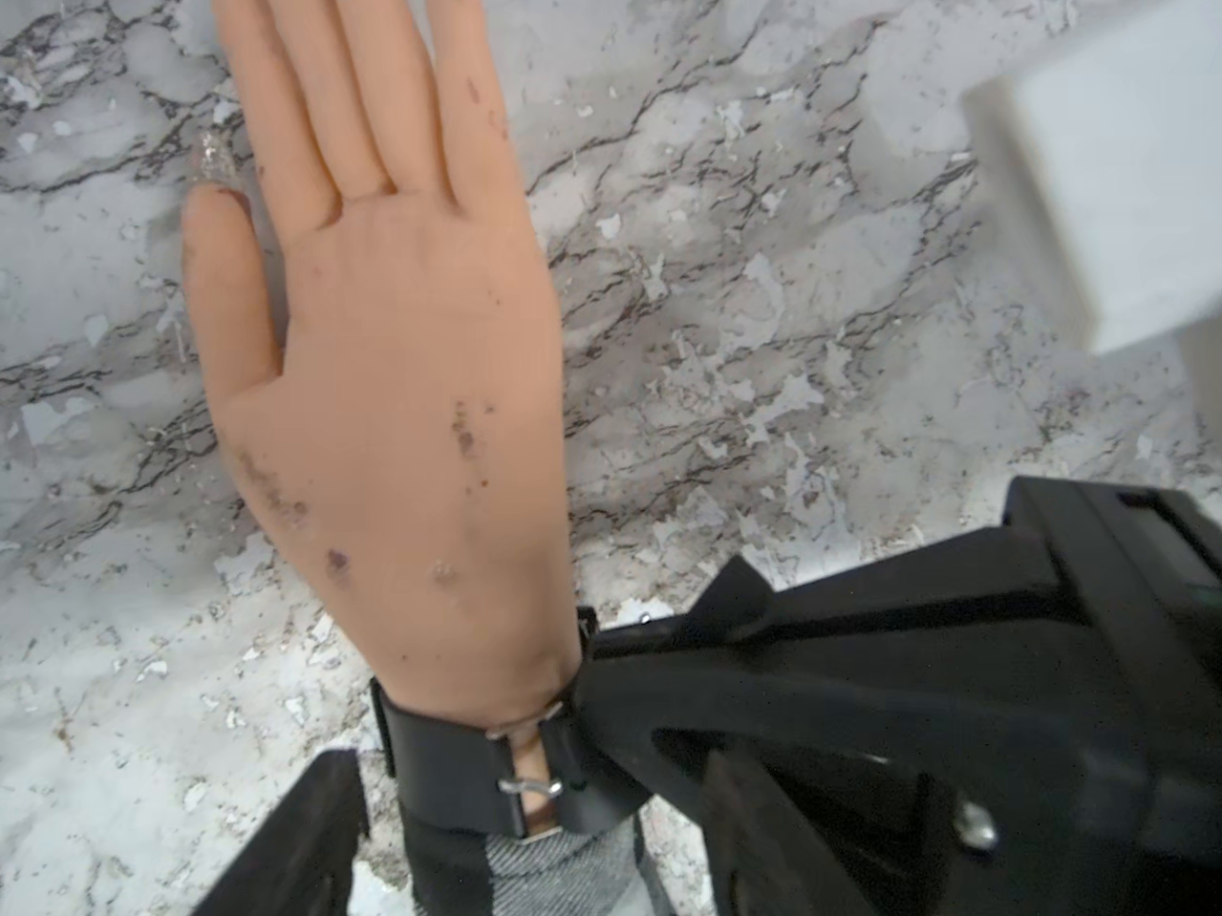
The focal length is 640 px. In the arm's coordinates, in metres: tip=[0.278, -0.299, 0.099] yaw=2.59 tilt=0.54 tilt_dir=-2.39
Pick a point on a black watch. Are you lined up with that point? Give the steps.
Black watch: pixel (464, 787)
Where the gripper would land: (478, 620)
Gap right in the image ≈ -0.007 m
Gap up in the image ≈ -0.017 m
Image right, in the arm's axes = (cos(yaw), sin(yaw)) = (cos(2.59), sin(2.59)) = (-0.852, 0.524)
Image up, in the arm's axes = (-sin(yaw), cos(yaw)) = (-0.524, -0.852)
Move = gap right × image right + gap up × image up = -0.007 × (-0.852, 0.524) + (-0.017) × (-0.524, -0.852) = (0.015, 0.011) m
New position = tip + move = (0.278, -0.299) + (0.015, 0.011) = (0.293, -0.288) m
Length of the move = √(0.015² + 0.011²) = 0.019 m
Lined up (within 0.02 m)? 0.019 < 0.02, so yes
